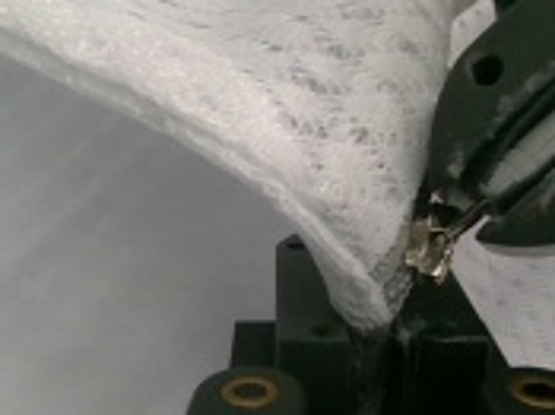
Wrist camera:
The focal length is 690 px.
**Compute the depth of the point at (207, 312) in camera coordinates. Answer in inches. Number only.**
4.8

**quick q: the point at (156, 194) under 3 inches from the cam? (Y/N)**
N.

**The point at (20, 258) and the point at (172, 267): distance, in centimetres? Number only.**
2.5

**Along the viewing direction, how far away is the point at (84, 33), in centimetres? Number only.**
8.6

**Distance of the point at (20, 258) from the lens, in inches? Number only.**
4.4

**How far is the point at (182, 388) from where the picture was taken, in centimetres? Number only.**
11.5

